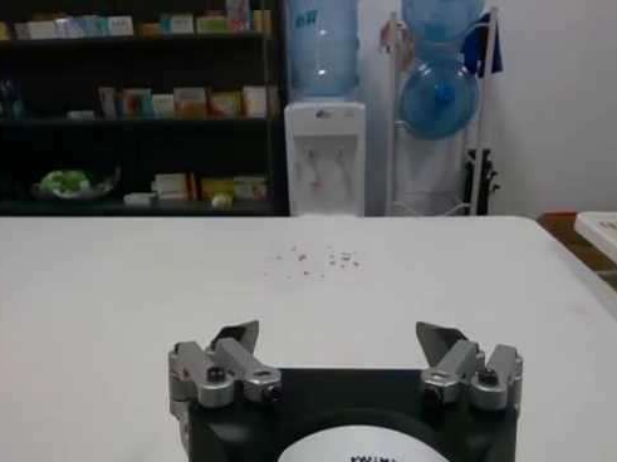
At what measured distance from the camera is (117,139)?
199.2cm

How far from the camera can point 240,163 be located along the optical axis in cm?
196.2

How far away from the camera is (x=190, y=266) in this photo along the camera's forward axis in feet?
1.675

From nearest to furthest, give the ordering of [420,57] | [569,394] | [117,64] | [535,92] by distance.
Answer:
[569,394] < [420,57] < [535,92] < [117,64]

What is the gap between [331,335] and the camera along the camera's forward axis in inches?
14.56

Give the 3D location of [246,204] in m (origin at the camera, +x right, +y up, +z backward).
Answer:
(-0.270, 0.119, -1.824)

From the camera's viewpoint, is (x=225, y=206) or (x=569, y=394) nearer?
(x=569, y=394)

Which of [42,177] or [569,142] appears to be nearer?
[569,142]

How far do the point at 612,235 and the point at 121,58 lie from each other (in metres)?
2.018

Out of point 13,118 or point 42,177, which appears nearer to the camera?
point 13,118

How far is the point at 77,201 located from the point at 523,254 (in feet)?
6.286

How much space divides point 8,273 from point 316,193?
1.201 metres

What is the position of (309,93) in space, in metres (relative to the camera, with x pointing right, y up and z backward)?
(0.006, 0.528, -1.582)

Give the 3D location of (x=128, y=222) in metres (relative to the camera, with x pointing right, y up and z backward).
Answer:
(-0.287, 0.013, -0.665)

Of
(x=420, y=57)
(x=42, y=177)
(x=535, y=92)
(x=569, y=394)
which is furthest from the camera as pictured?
(x=42, y=177)

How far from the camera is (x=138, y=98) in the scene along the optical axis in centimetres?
187.2

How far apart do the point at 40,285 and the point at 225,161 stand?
1.539 metres

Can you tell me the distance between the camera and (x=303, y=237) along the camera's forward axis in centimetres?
57.9

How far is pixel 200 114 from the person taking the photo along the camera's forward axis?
5.938ft

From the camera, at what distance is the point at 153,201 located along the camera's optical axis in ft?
6.182

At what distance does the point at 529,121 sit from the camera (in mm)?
1760

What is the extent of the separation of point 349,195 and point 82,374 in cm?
135.5

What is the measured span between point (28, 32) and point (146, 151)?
25.78 inches
